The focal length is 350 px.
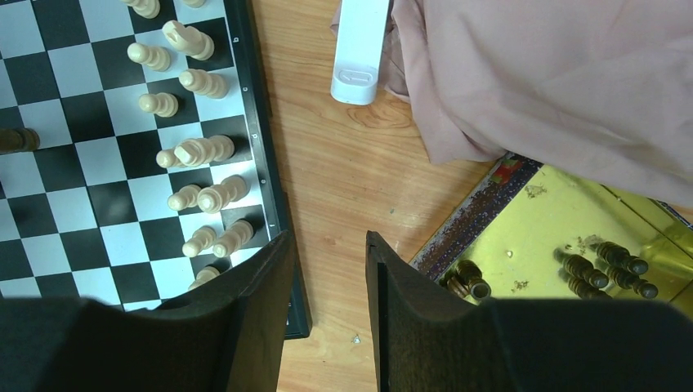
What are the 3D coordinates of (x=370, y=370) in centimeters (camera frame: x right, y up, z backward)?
(2.3, -14.6, -29.0)

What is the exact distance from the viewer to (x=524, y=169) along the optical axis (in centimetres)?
20.7

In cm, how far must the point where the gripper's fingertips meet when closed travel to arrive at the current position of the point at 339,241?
12.2

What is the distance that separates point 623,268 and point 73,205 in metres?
0.395

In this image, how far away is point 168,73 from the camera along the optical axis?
0.236m

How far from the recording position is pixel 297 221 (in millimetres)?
268

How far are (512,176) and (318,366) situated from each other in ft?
0.698

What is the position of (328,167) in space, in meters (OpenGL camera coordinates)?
(-0.011, 0.020, -0.259)

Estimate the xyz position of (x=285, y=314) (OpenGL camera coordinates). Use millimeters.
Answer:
(-20, -43, -125)

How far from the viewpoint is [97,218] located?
0.259 m

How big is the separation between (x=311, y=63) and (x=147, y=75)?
0.367 feet

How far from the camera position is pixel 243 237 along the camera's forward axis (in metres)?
0.240

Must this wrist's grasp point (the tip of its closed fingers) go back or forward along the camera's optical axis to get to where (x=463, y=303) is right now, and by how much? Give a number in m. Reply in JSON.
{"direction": "back", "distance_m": 0.075}

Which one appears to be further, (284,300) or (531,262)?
(531,262)

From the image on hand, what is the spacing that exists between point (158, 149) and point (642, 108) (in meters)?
0.268

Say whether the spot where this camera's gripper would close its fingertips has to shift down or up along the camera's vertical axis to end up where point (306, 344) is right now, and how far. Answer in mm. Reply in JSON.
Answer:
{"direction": "down", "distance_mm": 104}

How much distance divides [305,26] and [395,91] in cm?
7.7

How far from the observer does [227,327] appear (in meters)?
0.064

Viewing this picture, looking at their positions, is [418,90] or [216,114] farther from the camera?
[216,114]

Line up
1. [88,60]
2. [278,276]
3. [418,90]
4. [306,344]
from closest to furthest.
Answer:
[278,276], [418,90], [88,60], [306,344]

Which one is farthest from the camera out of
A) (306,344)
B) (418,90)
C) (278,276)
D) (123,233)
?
(306,344)

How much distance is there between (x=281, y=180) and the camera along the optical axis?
26.3 cm

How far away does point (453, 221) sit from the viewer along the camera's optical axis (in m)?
0.247

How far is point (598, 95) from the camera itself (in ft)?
0.450

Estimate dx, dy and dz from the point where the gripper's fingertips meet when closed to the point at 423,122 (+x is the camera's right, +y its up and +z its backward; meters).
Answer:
(0.057, 0.065, -0.076)

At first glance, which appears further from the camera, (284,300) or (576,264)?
(576,264)

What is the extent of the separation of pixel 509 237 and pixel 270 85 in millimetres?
206
